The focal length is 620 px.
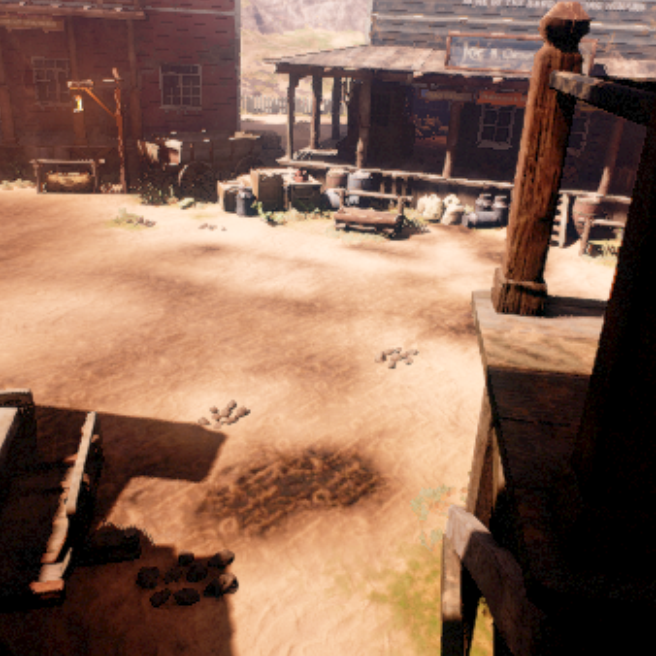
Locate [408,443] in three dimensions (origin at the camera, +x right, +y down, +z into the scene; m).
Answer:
(0.95, 1.34, 7.45)

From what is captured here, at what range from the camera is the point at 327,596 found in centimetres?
544

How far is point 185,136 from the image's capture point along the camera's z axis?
17867mm

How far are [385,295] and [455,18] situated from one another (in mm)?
9756

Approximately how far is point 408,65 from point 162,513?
1341 cm

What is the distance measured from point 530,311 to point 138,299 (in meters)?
9.31

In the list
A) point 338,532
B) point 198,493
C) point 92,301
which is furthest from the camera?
point 92,301

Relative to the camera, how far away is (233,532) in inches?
239

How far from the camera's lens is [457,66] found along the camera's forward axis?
15270mm

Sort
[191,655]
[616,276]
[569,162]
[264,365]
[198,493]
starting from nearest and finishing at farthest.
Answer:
[616,276] < [191,655] < [198,493] < [264,365] < [569,162]

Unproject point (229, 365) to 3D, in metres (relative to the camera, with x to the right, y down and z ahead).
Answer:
(-1.40, 0.51, 8.94)

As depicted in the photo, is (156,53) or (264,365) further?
(156,53)

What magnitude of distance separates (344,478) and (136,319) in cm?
500

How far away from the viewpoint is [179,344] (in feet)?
31.0

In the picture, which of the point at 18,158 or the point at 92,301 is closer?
the point at 92,301

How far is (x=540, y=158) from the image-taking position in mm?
2300

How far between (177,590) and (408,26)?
16.3 m

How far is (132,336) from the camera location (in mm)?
9611

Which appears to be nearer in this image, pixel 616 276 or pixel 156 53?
pixel 616 276

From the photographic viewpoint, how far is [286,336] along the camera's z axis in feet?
32.3

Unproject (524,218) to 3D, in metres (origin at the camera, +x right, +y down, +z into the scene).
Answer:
(0.77, -0.44, 2.41)

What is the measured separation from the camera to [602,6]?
15.5m

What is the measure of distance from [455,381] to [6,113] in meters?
16.0
